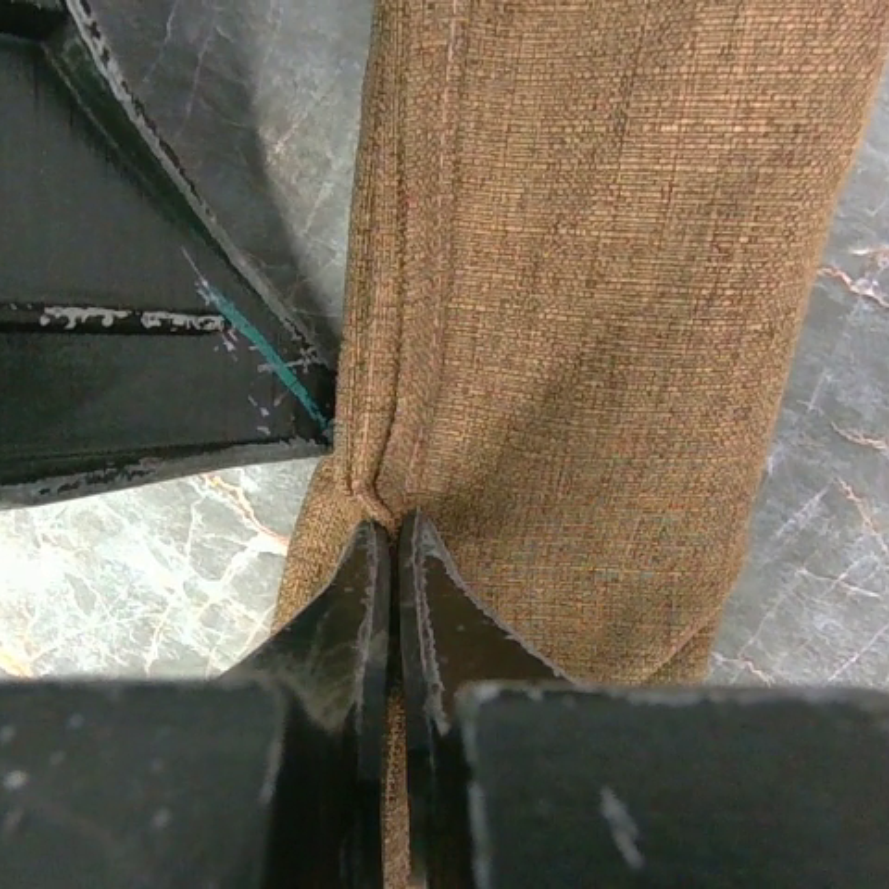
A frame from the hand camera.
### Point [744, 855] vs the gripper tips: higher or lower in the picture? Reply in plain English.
Point [744, 855] is lower in the picture.

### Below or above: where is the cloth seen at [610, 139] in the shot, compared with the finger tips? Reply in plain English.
The cloth seen at [610, 139] appears above the finger tips in the shot.

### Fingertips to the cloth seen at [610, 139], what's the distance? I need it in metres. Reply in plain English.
0.078 metres.

